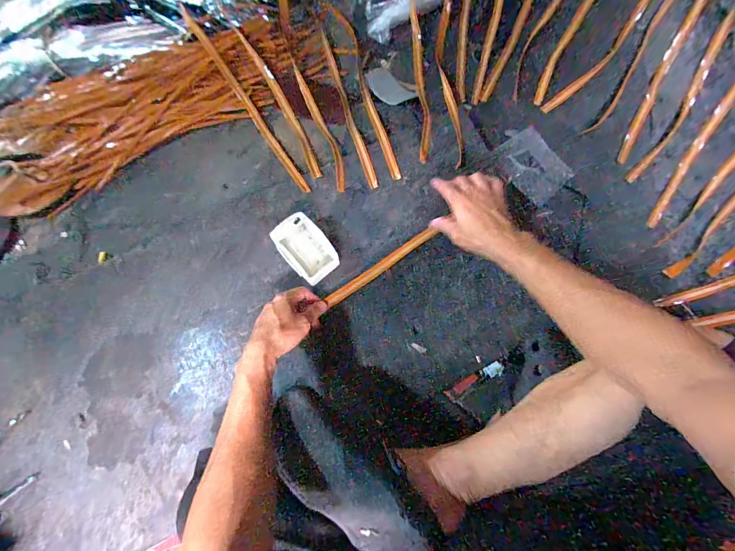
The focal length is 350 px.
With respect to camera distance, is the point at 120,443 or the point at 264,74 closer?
the point at 120,443

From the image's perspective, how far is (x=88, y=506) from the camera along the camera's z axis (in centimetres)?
50.3

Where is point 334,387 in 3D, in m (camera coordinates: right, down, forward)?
(-0.045, 0.153, 0.476)

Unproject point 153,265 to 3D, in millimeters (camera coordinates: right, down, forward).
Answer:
(-368, -17, 595)

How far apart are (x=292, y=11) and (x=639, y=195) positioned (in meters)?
0.747

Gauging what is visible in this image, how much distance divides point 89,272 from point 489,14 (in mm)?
882

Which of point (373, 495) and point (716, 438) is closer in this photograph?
point (716, 438)

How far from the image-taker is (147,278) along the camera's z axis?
587 mm

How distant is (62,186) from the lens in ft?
2.061

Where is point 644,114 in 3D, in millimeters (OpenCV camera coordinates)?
(514, -300, 645)

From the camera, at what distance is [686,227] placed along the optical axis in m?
0.598

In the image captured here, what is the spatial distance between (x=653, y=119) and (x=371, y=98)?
532 mm

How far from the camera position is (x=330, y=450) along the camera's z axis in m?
0.426

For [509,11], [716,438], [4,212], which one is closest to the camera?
[716,438]

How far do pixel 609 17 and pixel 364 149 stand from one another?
0.586m

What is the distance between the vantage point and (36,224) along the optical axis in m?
0.619

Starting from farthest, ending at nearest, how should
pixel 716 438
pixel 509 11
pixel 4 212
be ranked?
1. pixel 509 11
2. pixel 4 212
3. pixel 716 438

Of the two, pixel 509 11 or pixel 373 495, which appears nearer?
pixel 373 495

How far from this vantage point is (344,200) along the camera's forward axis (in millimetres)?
596

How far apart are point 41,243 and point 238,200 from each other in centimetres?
35.5

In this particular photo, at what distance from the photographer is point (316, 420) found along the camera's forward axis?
439 millimetres

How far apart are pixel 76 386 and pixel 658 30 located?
3.966 ft

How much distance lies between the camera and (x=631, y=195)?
2.069 feet
